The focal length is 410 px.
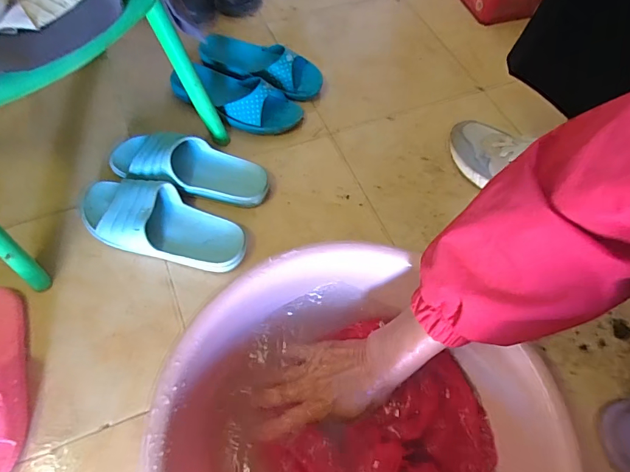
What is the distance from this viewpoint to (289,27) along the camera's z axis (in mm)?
785

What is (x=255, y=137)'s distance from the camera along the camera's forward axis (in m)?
0.64

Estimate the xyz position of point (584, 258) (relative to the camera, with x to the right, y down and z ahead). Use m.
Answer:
(0.168, 0.014, 0.263)

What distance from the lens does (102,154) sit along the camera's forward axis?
1.981 ft

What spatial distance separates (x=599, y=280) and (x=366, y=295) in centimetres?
23.4

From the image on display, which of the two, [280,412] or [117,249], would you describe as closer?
[280,412]

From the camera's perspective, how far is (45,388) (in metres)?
0.45

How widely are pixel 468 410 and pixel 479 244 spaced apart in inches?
8.22

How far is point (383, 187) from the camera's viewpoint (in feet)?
2.04

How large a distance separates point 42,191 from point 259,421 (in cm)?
44.4

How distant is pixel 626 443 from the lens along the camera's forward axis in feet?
1.51

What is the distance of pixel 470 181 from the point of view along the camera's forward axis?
63.4 centimetres

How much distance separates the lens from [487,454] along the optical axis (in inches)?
15.81

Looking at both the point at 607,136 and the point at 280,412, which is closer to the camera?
the point at 607,136

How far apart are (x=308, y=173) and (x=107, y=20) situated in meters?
0.32

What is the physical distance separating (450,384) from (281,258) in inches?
8.54

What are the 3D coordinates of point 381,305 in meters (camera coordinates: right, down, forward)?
(0.075, 0.078, 0.467)

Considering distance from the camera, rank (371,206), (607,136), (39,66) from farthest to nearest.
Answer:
(371,206) → (39,66) → (607,136)

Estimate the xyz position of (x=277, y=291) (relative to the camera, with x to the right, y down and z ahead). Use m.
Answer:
(-0.040, 0.058, 0.422)

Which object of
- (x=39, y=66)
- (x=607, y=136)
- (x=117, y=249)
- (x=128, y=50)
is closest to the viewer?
(x=607, y=136)

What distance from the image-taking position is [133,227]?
0.50m

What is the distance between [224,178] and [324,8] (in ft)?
1.51

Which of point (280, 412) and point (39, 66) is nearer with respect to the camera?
point (39, 66)
